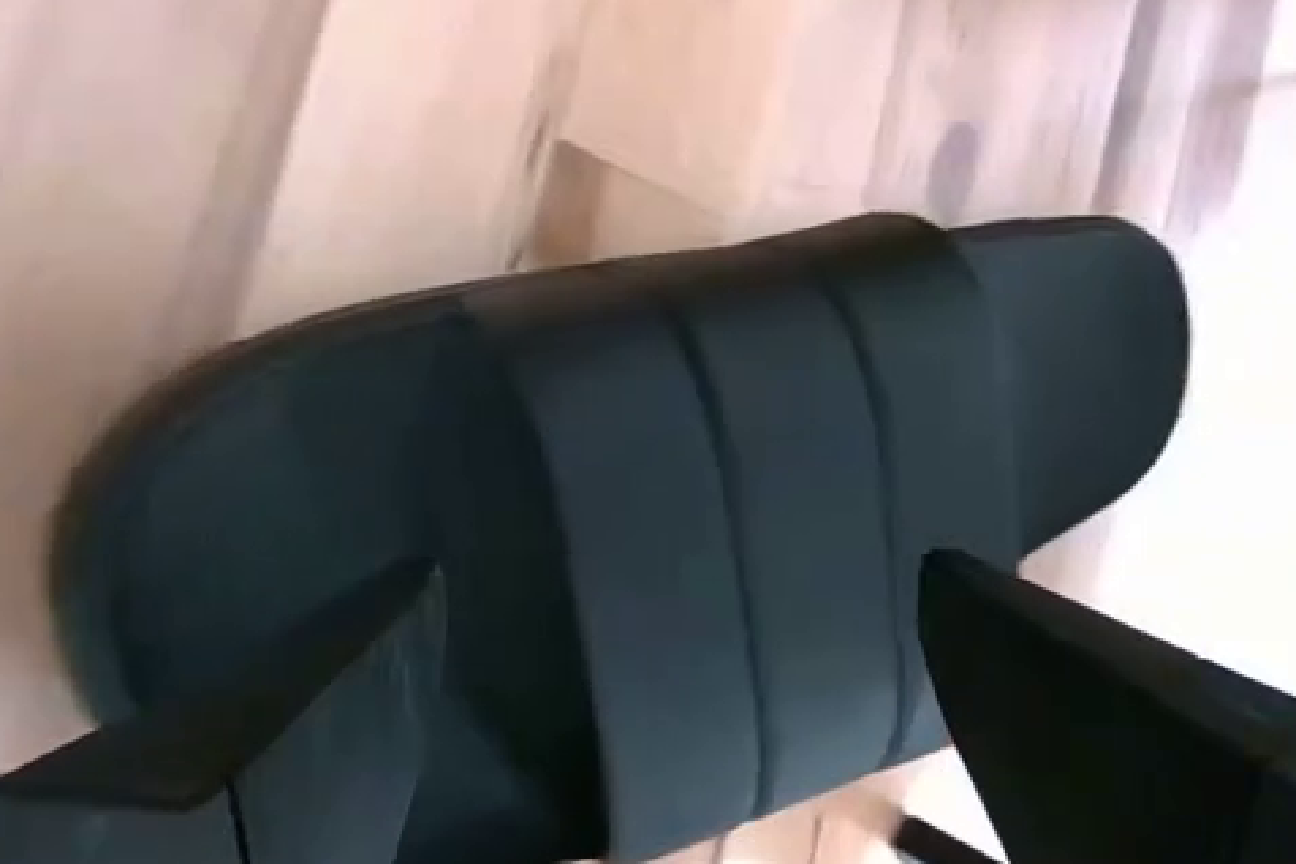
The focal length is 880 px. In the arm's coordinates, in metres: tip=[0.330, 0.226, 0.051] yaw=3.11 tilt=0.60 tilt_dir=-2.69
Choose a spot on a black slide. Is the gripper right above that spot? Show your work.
Black slide: at (680, 444)
Going straight down, the gripper lands at: (615, 559)
Error right in the picture ≈ 0.010 m
Error up in the picture ≈ 0.015 m
Picture right, in the arm's axes = (cos(yaw), sin(yaw)) = (cos(3.11), sin(3.11)) = (-1.000, 0.032)
Picture up, in the arm's axes = (-sin(yaw), cos(yaw)) = (-0.032, -1.000)
Move = error right × picture right + error up × picture up = 0.010 × (-1.000, 0.032) + 0.015 × (-0.032, -1.000) = (-0.010, -0.015) m
Target = tip + move = (0.330, 0.226) + (-0.010, -0.015) = (0.320, 0.211) m
Distance to move = √((-0.010)² + (-0.015)²) = 0.018 m
Lined up (within 0.02 m)? 0.018 < 0.02, so yes
